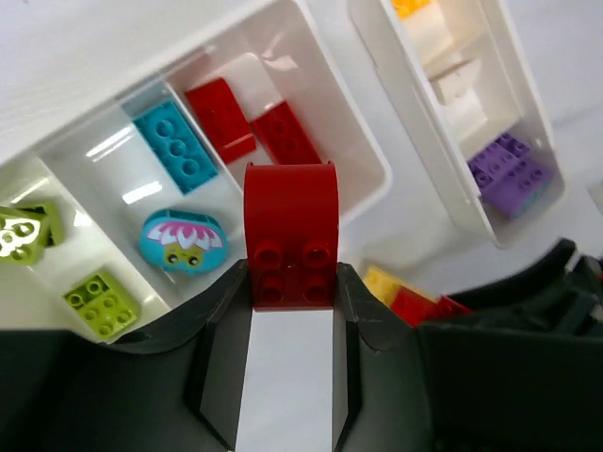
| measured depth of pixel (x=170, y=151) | 0.27 m. |
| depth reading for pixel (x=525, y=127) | 0.34 m. |
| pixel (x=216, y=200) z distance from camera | 0.31 m. |
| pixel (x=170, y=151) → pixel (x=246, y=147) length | 0.06 m. |
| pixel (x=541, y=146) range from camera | 0.34 m. |
